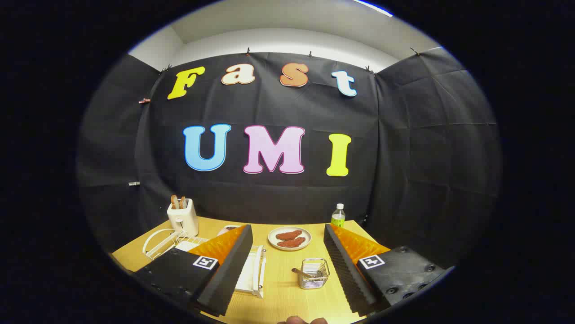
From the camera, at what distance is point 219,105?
74.0 cm

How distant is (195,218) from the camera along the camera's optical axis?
1.874 feet

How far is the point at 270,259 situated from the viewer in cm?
45.4

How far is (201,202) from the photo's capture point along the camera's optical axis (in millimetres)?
754

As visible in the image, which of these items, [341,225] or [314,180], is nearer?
[341,225]

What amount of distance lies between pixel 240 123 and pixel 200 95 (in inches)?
15.68

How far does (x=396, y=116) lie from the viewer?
81.5 cm

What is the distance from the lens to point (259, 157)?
2.601 ft

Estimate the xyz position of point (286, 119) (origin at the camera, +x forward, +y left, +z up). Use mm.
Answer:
(818, 28, 326)

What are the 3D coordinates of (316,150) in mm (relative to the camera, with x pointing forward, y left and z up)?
(860, -148, 123)

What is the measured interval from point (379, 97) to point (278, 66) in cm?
84.8

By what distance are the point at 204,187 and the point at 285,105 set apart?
737mm

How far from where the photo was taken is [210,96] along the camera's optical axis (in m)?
0.72

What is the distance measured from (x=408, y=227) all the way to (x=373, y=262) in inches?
40.69

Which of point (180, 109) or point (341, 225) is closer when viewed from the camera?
point (341, 225)

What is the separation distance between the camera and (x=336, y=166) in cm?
89.7

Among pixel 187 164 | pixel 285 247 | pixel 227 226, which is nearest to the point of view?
pixel 285 247

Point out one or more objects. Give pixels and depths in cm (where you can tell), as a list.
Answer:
- water bottle (338, 216)
- toaster (183, 217): 45.9 cm
- white dish rack (167, 242)
- plate (290, 237): 60.2 cm
- wooden table (278, 297)
- small wire basket (314, 272)
